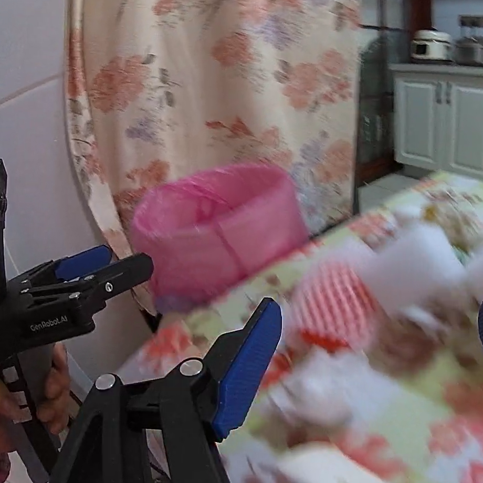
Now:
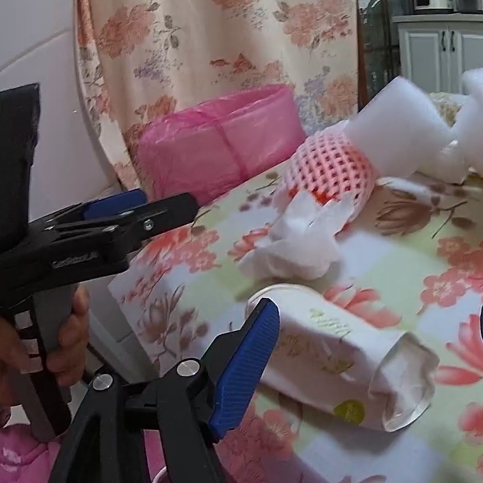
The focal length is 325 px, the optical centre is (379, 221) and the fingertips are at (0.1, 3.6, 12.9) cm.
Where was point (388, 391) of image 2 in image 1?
out of view
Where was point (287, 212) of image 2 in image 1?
[304, 373]
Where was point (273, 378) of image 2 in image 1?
out of view
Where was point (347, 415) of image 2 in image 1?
out of view
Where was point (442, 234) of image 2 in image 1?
[448, 378]
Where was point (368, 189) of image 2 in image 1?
[376, 327]
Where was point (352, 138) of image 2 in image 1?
[361, 276]
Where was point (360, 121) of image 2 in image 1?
[371, 261]
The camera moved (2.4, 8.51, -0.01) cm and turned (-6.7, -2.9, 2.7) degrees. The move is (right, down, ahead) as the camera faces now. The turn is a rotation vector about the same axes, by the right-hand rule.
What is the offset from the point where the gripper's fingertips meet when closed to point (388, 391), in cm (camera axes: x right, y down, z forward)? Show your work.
In image 1: out of view, so can't triangulate
Estimated depth ≈ 12.0 cm
Right of the camera ≈ 0.4 cm
Down from the camera ≈ 7.0 cm
From the fingertips = (right, down, depth) − fingertips = (0.4, 7.0, 12.0) − (0.1, 3.6, 12.9) = (0.3, 3.4, -0.9) cm
Would the fingertips close on that exact spot? no
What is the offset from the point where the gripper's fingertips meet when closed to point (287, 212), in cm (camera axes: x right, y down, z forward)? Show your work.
In image 1: (304, 373)
Lens distortion: too large to triangulate
Estimated depth ≈ 20.8 cm
Right of the camera ≈ -6.1 cm
Down from the camera ≈ -0.6 cm
From the fingertips = (right, down, depth) − fingertips = (-6.1, -0.6, 20.8) − (0.1, 3.6, 12.9) = (-6.2, -4.2, 7.9) cm
Would the fingertips close on that exact spot? no
